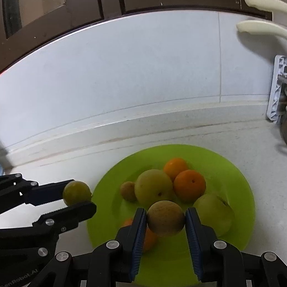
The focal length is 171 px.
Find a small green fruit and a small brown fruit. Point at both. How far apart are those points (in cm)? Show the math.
Small green fruit: pixel (76, 192), depth: about 13.8 cm
Small brown fruit: pixel (127, 191), depth: about 22.4 cm
Gap across the image: about 3.1 cm
Depth gap = 22.4 - 13.8 = 8.6 cm
Straight-line distance = sqrt(gap across the image^2 + depth gap^2) = sqrt(3.1^2 + 8.6^2) = 9.1 cm
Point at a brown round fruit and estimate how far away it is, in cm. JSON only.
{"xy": [165, 218], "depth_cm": 11.4}
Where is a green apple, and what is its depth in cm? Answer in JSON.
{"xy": [214, 213], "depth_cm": 16.1}
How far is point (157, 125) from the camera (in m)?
0.350
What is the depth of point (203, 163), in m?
0.261
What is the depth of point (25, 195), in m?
0.115
